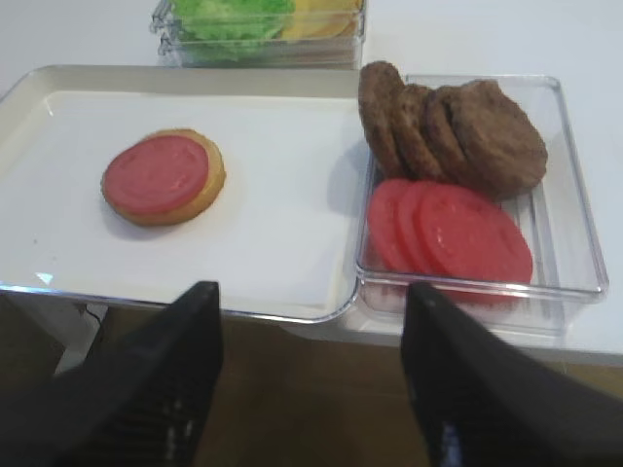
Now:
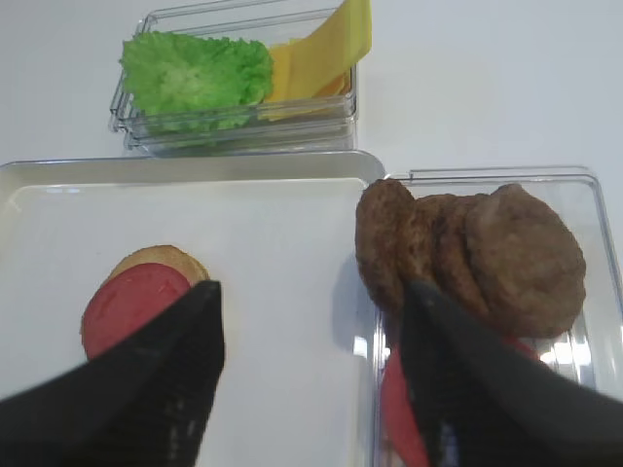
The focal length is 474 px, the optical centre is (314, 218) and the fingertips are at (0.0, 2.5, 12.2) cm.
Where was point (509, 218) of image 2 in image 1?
[486, 99]
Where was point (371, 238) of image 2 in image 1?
[372, 86]
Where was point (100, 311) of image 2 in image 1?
[122, 165]
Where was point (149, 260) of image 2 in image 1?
[169, 134]
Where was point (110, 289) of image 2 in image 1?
[132, 152]
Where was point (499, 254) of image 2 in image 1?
[476, 111]
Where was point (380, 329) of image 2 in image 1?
[370, 173]
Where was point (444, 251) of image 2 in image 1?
[430, 112]
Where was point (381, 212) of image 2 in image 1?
[381, 73]
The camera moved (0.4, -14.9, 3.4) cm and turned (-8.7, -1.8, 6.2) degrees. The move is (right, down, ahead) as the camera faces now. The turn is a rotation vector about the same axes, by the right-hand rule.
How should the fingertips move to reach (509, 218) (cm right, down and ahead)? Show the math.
Same point in image 1: (486, 99)
Lens distortion: small
With the camera's turn undone = (486, 99) rotated by (8.7, 1.8, -6.2) degrees = (494, -4)
Disparity in y = -4 − 218 = -222 px
Pixels from centre = -4 − 218 = -222 px
Depth = (focal length × move down − pixels from centre × move ahead) ÷ disparity = (474 × (-14.9) − (-222) × 3.4) ÷ (-222) = (-7062.6 − (-754.8)) ÷ (-222) = -6307.8 ÷ (-222) = 28.4 cm
Right of the camera = (x − centre x) × depth ÷ focal length = (509 − 314) × 28.4 ÷ 474 = 11.7 cm
Down from the camera = (y − centre y) × depth ÷ focal length = (218 − 218) × 28.4 ÷ 474 = 0.0 cm
From the fingertips = (right, down, depth) − fingertips = (11.7, 0.0, 28.4) − (0.0, 2.5, 12.2) = (11.7, -2.5, 16.2) cm
If I closed now, would that point be between the fingertips? no
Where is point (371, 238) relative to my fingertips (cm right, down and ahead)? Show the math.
Same point in image 1: (372, 86)
Lens distortion: small
With the camera's turn undone = (372, 86) rotated by (8.7, 1.8, -6.2) degrees = (371, -3)
Disparity in y = -3 − 238 = -241 px
Pixels from centre = -3 − 218 = -221 px
Depth = (focal length × move down − pixels from centre × move ahead) ÷ disparity = (474 × (-14.9) − (-221) × 3.4) ÷ (-241) = (-7062.6 − (-751.4)) ÷ (-241) = -6311.2 ÷ (-241) = 26.2 cm
Right of the camera = (x − centre x) × depth ÷ focal length = (371 − 314) × 26.2 ÷ 474 = 3.2 cm
Down from the camera = (y − centre y) × depth ÷ focal length = (238 − 218) × 26.2 ÷ 474 = 1.1 cm
From the fingertips = (right, down, depth) − fingertips = (3.2, 1.1, 26.2) − (0.0, 2.5, 12.2) = (3.2, -1.4, 14.0) cm
If I closed now, would that point be between the fingertips? no
